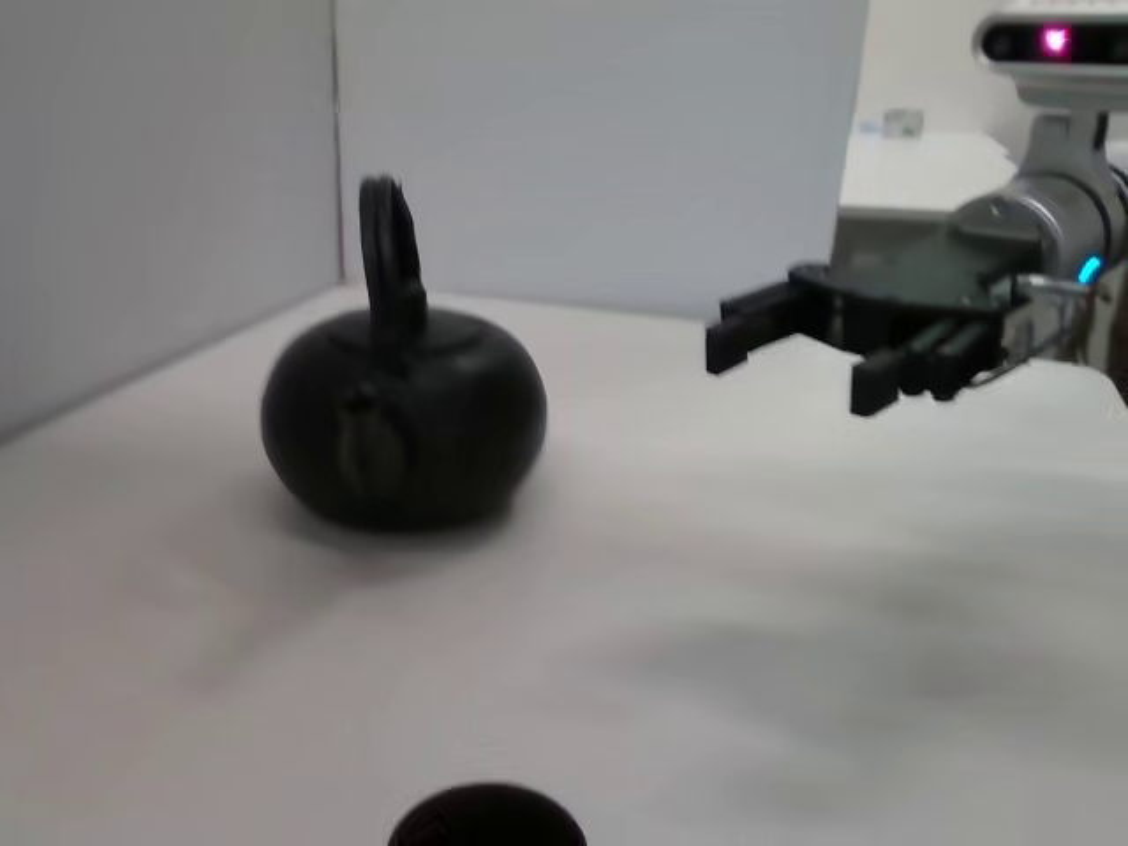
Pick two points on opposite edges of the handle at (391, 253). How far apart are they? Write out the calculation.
Real size ≈ 7.8 cm
Edge pixels: (383, 176), (402, 348)
Apparent size = √((402 - 383)² + (348 - 176)²) = 173 px
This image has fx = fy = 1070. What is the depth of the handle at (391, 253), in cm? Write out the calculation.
Distance from the camera = focal length · real size / apparent size = 1070 · 7.8 / 173 = 48.2 cm
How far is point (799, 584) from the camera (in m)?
0.458
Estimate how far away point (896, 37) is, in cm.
243.0
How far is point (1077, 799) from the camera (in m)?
0.340
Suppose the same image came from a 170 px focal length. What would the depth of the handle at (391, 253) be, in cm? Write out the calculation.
Distance from the camera = focal length · real size / apparent size = 170 · 7.8 / 173 = 7.7 cm
